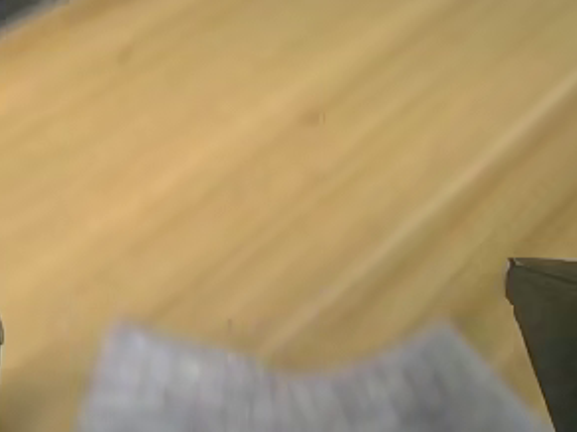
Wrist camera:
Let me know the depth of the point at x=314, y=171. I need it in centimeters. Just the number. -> 15.9
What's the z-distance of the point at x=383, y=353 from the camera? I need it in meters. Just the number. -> 0.131
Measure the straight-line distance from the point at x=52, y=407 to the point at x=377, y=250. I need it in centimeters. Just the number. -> 6.5
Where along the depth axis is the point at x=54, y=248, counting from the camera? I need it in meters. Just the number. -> 0.138
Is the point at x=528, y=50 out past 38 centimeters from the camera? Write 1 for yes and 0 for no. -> 0
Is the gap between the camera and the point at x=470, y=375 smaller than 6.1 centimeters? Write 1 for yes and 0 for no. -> 0
